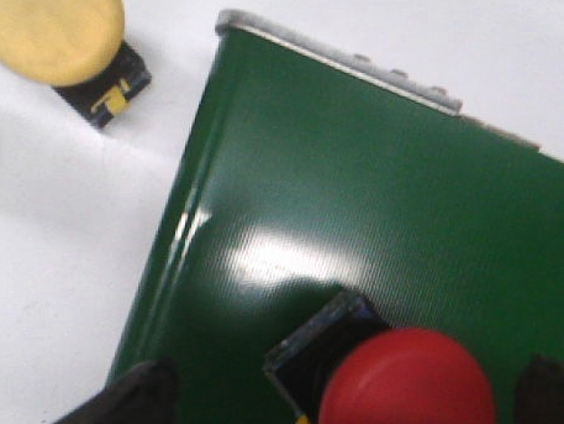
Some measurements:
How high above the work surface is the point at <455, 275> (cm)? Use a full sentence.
The point at <455, 275> is 7.1 cm above the work surface.
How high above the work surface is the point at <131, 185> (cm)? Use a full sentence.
Relative to the work surface, the height of the point at <131, 185> is 0.0 cm.
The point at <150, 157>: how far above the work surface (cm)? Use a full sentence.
Measured up from the work surface, the point at <150, 157> is at 0.0 cm.
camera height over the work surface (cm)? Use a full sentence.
The lens's height over the work surface is 26.4 cm.
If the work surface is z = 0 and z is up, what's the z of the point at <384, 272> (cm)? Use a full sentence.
Relative to the work surface, the height of the point at <384, 272> is 7.1 cm.
